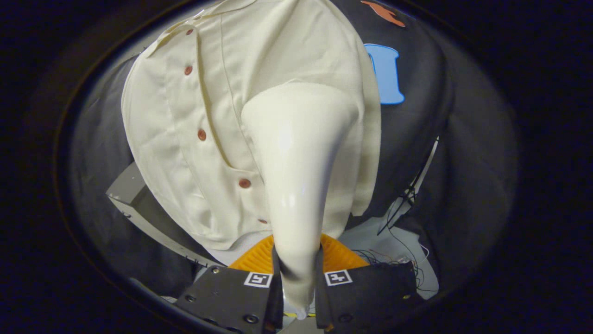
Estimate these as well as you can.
The z-distance from the camera to the spot at x=205, y=181 is 183 mm.
Looking at the spot at x=227, y=254 and the spot at x=343, y=155, what sits nearer the lens is the spot at x=343, y=155.
The image puts the cream shirt at x=185, y=139 at a depth of 148 mm.
From where the picture was taken, the spot at x=294, y=204 is about 92 mm away.
Between the spot at x=240, y=85 and the spot at x=307, y=230, the nearer to the camera turns out to be the spot at x=307, y=230.
The distance from the camera to the spot at x=424, y=203 is 732 mm.
